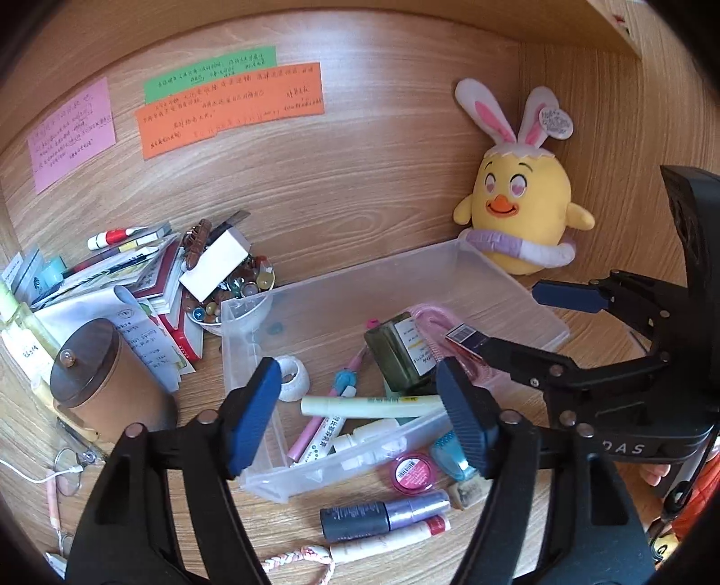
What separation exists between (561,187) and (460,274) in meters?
0.18

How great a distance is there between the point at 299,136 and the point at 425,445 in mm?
326

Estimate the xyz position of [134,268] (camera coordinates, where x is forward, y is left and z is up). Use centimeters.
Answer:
(17.1, 18.5, 1.8)

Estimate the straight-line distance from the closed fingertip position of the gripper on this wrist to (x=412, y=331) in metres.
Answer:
0.08

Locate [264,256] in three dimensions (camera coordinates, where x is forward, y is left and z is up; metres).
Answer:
(0.308, 0.112, 0.041)

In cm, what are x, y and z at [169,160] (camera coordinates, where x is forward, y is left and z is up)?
(22.3, 20.7, 14.1)

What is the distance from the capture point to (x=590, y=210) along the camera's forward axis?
10.93 inches

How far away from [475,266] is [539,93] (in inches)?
11.37

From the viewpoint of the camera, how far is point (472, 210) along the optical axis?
0.36 metres

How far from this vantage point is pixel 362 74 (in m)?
0.25

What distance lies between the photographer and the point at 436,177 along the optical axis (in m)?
0.36

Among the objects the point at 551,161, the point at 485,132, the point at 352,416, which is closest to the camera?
the point at 352,416

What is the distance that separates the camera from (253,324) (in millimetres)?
254

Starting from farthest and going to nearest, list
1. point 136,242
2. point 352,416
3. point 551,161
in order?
point 551,161 → point 136,242 → point 352,416

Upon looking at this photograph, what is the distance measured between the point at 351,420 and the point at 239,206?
25.7 centimetres

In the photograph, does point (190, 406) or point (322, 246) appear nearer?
point (190, 406)

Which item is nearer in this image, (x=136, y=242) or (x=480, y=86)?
(x=136, y=242)

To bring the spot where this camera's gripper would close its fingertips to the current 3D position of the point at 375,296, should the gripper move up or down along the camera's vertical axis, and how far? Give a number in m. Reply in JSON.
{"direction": "up", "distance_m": 0.029}

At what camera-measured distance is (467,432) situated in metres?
0.07

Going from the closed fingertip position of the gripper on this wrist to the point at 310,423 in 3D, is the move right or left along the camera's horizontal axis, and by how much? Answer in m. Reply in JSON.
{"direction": "left", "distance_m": 0.040}

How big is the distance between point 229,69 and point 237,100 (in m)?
0.04

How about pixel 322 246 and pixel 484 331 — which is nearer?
pixel 484 331

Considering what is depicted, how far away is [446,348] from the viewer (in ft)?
0.74

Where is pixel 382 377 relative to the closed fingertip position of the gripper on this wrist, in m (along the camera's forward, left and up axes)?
(0.118, -0.021, -0.046)

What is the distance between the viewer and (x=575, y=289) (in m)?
0.14

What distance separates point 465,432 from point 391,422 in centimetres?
11.8

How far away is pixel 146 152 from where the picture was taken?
0.20 metres
